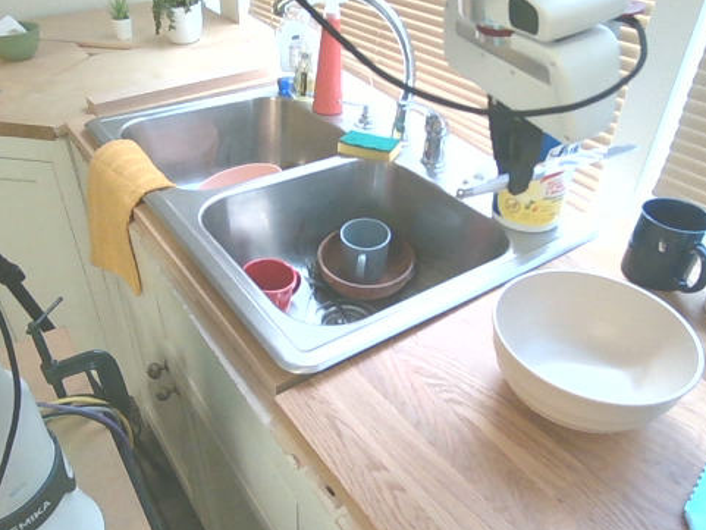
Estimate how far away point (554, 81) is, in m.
0.414
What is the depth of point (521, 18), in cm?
39.8
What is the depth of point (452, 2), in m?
0.511
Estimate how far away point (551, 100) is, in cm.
42.5
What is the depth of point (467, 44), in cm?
51.4
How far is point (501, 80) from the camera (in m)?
0.481
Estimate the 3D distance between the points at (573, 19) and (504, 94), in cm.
11.3
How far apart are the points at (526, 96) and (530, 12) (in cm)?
8.0
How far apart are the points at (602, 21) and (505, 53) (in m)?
0.092
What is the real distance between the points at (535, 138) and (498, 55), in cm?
8.1
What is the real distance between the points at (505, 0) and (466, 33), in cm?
11.3
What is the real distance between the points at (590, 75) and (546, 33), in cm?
4.4
